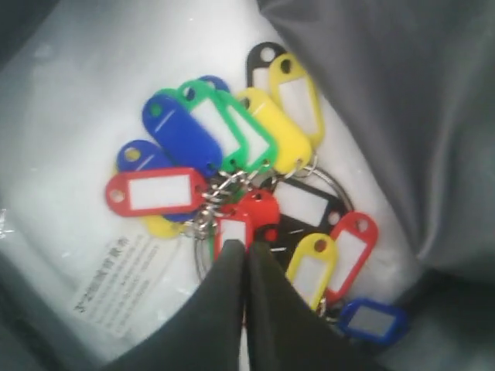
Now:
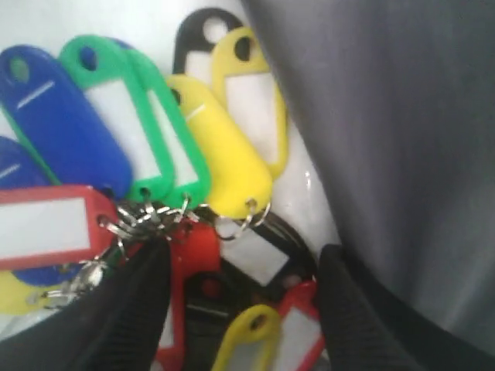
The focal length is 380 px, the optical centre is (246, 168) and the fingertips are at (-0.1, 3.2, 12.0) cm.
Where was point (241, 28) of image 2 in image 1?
[283, 54]
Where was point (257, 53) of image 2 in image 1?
[294, 67]
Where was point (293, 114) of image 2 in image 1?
[323, 93]
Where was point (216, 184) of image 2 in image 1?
[276, 151]
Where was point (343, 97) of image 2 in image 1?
[349, 77]
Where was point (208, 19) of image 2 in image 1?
[263, 49]
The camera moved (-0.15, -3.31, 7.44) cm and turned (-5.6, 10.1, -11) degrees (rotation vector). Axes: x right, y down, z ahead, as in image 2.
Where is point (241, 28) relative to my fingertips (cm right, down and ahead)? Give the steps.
Match in image 1: (283, 54)
Lens distortion: small, but the point shifts too little to triangulate reliably
Depth ~ 11.5 cm
Right of the camera = (x - centre x) * depth / focal length = (241 - 246) * 11.5 / 380 = -0.2 cm
Down from the camera = (y - centre y) * depth / focal length = (28 - 168) * 11.5 / 380 = -4.2 cm
From the fingertips = (right, down, depth) - fingertips = (-0.2, -4.2, 11.5) - (-0.1, 3.2, 12.0) = (-0.1, -7.4, -0.5) cm
Between the fingers? no
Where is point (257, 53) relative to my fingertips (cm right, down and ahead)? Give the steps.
Match in image 1: (294, 67)
Lens distortion: small
Corrected for the turn = (294, 67) rotated by (5.6, -10.1, 11) degrees = (250, 32)
Parallax in y = 32 - 53 = -21 px
Pixels from centre = 32 - 168 = -136 px
Depth = (focal length * move down - pixels from centre * move ahead) / parallax = (380 * (-3.31) - (-136) * 7.44) / (-21) = (-1257.8 - (-1011.84)) / (-21) = -245.96 / (-21) = 11.7 cm
Right of the camera = (x - centre x) * depth / focal length = (257 - 246) * 11.7 / 380 = 0.3 cm
Down from the camera = (y - centre y) * depth / focal length = (53 - 168) * 11.7 / 380 = -3.5 cm
From the fingertips = (right, down, depth) - fingertips = (0.3, -3.5, 11.7) - (-0.1, 3.2, 12.0) = (0.4, -6.7, -0.3) cm
Between the fingers? no
